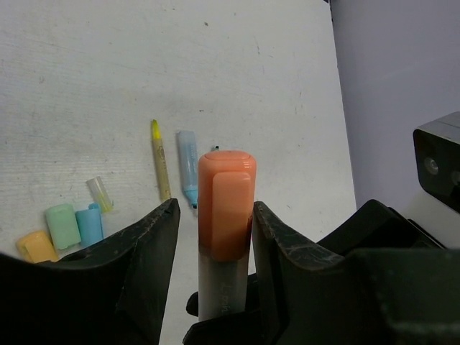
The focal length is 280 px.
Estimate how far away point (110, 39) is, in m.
0.333
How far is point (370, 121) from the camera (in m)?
0.676
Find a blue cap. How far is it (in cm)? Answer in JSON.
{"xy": [88, 218], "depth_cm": 28.0}
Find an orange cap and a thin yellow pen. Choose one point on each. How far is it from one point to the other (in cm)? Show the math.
Orange cap: at (226, 172), depth ≈ 11.0 cm
Thin yellow pen: at (159, 152), depth ≈ 34.7 cm
Difference in the image plane ≈ 8.5 cm
Depth difference = 34.7 - 11.0 = 23.7 cm
Total distance = √(difference in the image plane² + depth difference²) = √(8.5² + 23.7²) = 25.2 cm
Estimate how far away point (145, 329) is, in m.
0.094
